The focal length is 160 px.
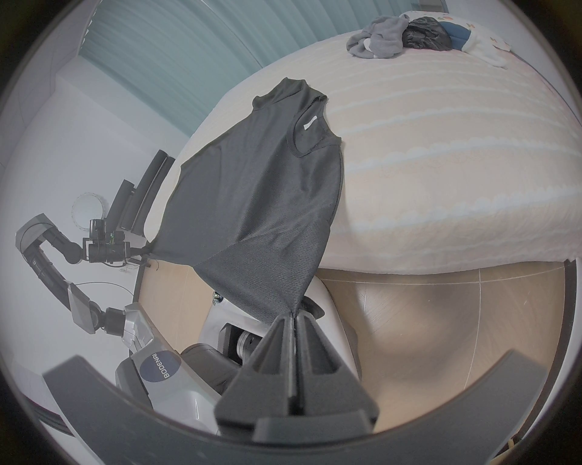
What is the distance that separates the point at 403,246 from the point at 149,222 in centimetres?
97.3

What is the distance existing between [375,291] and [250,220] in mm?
458

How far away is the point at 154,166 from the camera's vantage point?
5.375 feet

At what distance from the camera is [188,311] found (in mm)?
909

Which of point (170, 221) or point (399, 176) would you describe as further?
point (170, 221)

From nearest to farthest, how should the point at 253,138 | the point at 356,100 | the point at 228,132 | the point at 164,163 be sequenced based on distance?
1. the point at 356,100
2. the point at 253,138
3. the point at 228,132
4. the point at 164,163

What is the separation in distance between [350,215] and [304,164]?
0.103 meters

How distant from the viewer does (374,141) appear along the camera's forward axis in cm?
17.3

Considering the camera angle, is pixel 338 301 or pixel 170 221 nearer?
pixel 170 221

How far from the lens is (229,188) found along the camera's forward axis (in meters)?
0.298

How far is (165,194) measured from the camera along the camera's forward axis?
0.615 metres

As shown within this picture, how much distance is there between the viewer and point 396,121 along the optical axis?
6.54 inches

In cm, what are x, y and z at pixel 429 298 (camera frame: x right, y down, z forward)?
(42.4, 20.3, 35.9)

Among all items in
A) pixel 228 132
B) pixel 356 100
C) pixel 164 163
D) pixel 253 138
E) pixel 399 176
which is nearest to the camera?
pixel 399 176

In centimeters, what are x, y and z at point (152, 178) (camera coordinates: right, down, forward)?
(-185.9, -73.3, 163.2)

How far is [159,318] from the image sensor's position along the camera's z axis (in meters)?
1.101

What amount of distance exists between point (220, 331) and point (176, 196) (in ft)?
1.581

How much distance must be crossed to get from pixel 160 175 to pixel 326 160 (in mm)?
2485

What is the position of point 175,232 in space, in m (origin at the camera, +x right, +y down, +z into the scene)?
(-0.314, 0.000, 0.372)

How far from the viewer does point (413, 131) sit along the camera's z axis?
0.148 metres

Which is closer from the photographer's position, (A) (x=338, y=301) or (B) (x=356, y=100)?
(B) (x=356, y=100)

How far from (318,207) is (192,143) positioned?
94.0 centimetres

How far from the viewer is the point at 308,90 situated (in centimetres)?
29.5
